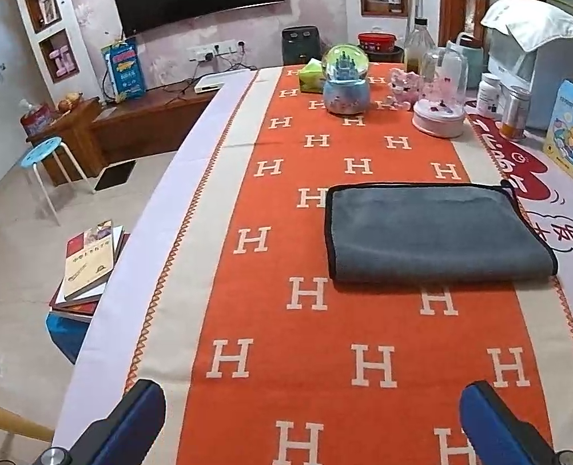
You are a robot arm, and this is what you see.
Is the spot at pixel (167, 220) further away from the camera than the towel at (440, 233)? yep
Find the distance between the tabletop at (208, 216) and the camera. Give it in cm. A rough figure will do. around 54 centimeters
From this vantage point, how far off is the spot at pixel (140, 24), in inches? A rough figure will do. around 78 inches
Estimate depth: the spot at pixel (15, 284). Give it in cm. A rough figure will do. around 166 centimeters
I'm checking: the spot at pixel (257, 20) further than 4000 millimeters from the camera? nope
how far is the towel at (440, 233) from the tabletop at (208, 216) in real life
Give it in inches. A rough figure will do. around 13 inches
